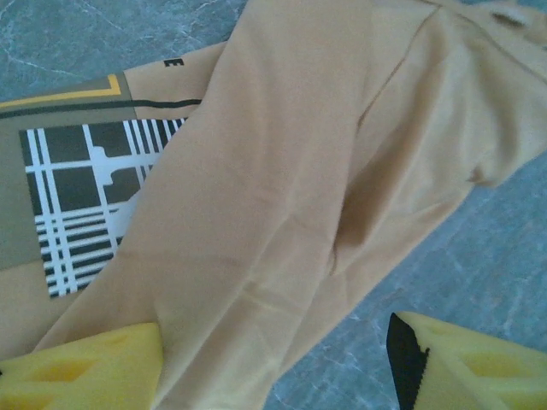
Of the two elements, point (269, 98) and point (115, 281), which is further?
point (269, 98)

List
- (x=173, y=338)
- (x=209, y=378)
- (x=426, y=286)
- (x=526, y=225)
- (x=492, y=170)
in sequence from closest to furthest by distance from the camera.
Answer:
1. (x=173, y=338)
2. (x=209, y=378)
3. (x=492, y=170)
4. (x=426, y=286)
5. (x=526, y=225)

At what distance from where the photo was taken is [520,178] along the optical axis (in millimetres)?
254

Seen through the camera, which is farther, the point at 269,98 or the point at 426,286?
the point at 426,286

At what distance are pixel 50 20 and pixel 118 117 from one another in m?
0.059

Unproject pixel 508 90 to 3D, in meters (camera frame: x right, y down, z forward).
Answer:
(0.136, -0.066, 0.190)

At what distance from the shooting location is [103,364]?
0.067m

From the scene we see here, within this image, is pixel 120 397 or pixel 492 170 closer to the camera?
pixel 120 397

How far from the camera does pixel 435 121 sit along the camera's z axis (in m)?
0.172

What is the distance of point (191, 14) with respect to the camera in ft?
0.506

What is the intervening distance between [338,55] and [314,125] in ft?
0.128

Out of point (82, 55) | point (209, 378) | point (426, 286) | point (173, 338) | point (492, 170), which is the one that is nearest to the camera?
point (173, 338)

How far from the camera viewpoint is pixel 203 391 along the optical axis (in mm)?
117

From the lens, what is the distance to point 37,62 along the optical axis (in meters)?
0.133

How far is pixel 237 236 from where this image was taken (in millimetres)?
115

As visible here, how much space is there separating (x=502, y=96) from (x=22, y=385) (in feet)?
0.789

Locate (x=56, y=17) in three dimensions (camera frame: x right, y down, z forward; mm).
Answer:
(-86, -76, 135)

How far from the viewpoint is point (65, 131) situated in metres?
0.107

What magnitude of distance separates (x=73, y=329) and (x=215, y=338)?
0.044 m

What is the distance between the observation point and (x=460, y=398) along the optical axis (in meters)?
0.060

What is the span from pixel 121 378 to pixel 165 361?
2.6cm

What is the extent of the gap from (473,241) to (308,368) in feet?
0.484

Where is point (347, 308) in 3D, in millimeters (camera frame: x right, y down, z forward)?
(45, 59, 194)
